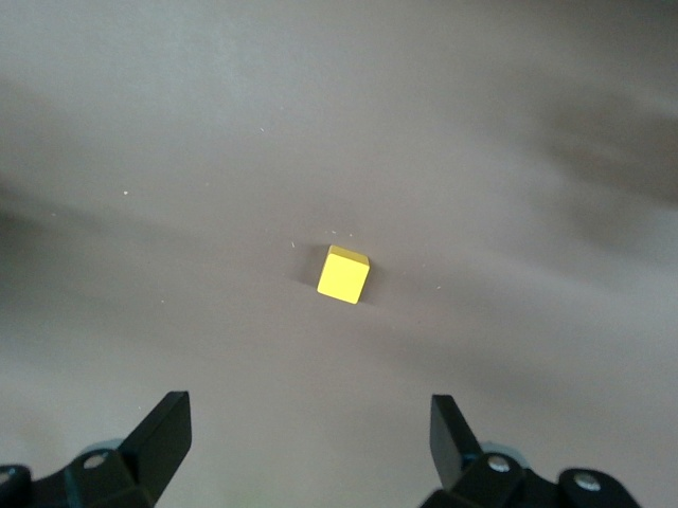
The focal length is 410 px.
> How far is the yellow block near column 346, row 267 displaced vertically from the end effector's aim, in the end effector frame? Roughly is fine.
11 millimetres up
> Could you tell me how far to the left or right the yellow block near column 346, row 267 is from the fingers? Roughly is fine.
20 millimetres to the right
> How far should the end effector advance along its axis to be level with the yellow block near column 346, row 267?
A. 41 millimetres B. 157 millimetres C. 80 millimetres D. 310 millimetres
D. 310 millimetres
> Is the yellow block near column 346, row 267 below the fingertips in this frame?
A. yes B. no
B. no
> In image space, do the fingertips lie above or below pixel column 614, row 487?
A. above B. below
A. above
